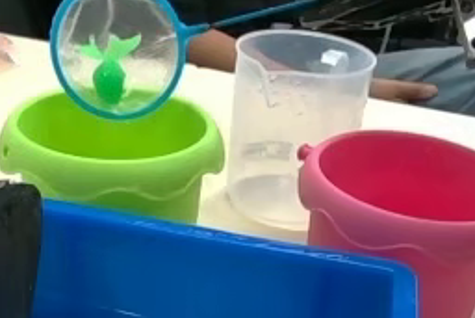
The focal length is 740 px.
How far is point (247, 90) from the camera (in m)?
0.460
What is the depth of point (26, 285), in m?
0.094
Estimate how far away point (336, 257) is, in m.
0.311
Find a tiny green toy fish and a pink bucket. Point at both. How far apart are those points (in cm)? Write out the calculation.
Tiny green toy fish: at (110, 77), depth ~ 38.6 cm
Pink bucket: at (416, 199), depth ~ 41.1 cm
Gap across the image ~ 17.9 cm
Depth gap = 41.1 - 38.6 = 2.5 cm
Total distance = sqrt(gap across the image**2 + depth gap**2) = sqrt(17.9**2 + 2.5**2) = 18.1 cm
